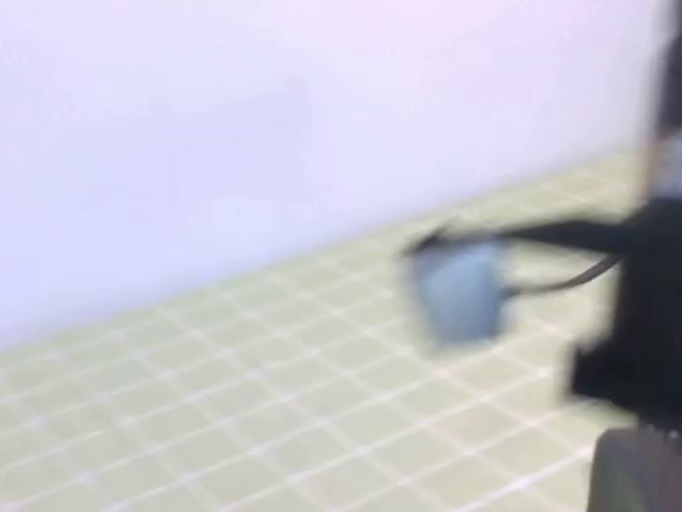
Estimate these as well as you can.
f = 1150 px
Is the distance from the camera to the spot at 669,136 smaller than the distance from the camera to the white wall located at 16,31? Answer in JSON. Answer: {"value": true}
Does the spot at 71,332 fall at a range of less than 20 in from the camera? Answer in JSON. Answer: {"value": false}
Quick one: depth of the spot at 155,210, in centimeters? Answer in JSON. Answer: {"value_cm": 79.2}
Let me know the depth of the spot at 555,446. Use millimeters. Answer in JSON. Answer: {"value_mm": 611}
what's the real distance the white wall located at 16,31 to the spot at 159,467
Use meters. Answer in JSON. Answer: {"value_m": 0.281}
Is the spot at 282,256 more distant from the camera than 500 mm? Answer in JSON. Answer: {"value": true}
